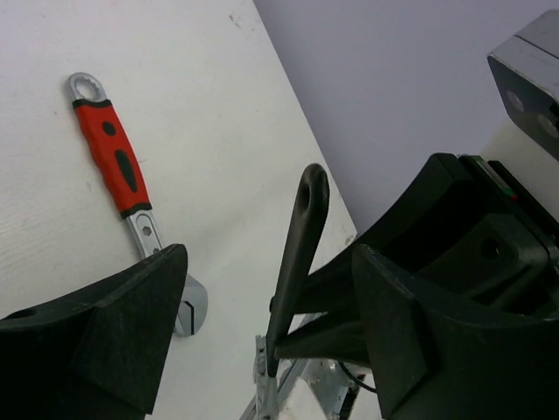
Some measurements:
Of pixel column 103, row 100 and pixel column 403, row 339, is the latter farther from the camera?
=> no
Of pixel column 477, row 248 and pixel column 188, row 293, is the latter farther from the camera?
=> yes
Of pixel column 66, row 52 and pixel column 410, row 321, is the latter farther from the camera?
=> no
